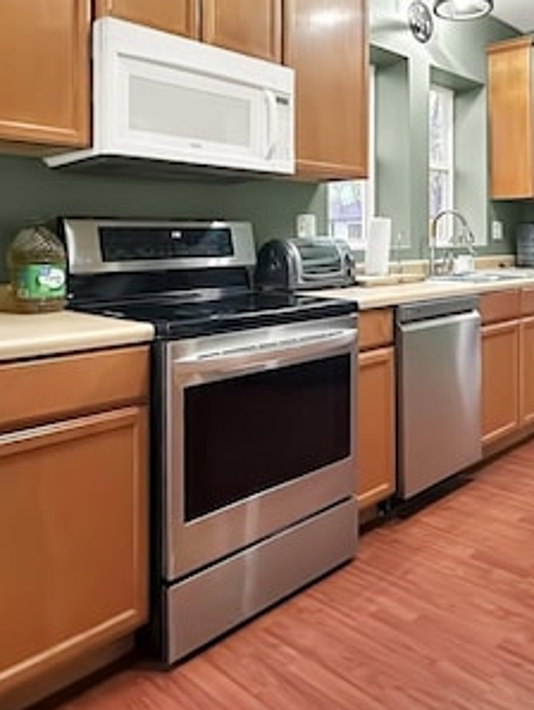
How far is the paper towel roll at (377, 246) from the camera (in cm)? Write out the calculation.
Opposite edges: (380, 216), (375, 275)
True size ≈ 29.5 cm
Apparent size = √((380 − 375)² + (275 − 216)²) = 59 px
Focal length ≈ 650 px
Depth = focal length × true size / apparent size = 650 × 29.5 / 59 = 325.0 cm
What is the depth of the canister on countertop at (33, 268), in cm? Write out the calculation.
Opposite edges: (36, 223), (36, 312)
True size ≈ 26.1 cm
Apparent size = 312 − 223 = 89 px
Depth = focal length × true size / apparent size = 650 × 26.1 / 89 = 190.6 cm
